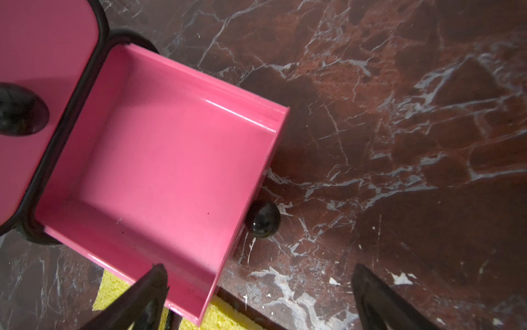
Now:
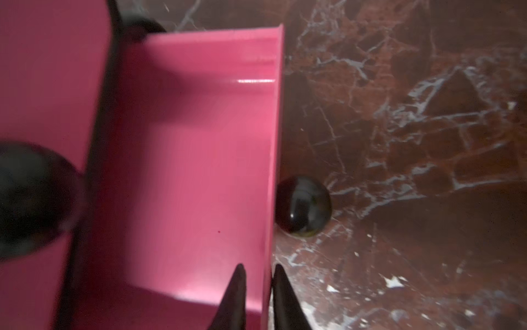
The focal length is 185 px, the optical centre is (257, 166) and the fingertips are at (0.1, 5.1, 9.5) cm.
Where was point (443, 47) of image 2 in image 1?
[452, 39]
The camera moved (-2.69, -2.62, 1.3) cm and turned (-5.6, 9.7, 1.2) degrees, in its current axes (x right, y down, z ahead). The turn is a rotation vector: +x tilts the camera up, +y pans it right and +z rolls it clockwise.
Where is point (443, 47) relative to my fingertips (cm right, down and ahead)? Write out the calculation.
Match in image 1: (452, 39)
Lens distortion: small
With the camera's turn undone = (452, 39) rotated by (5.6, -9.7, -1.2) degrees = (403, 29)
Disparity in x = 403 - 443 = -40 px
Pixels from centre = 403 - 257 = 146 px
Depth = (focal length × move right - pixels from centre × move ahead) / disparity = (185 × (-2.69) - 146 × 1.3) / (-40) = (-497.65 - 189.8) / (-40) = -687.45 / (-40) = 17.2 cm
Right of the camera ≈ 17.4 cm
Down from the camera ≈ -10.3 cm
Offset = (right, down, depth) - fingertips = (17.4, -10.3, 17.2) - (0.1, 5.1, 9.5) = (17.3, -15.4, 7.7) cm
Between the fingers? no
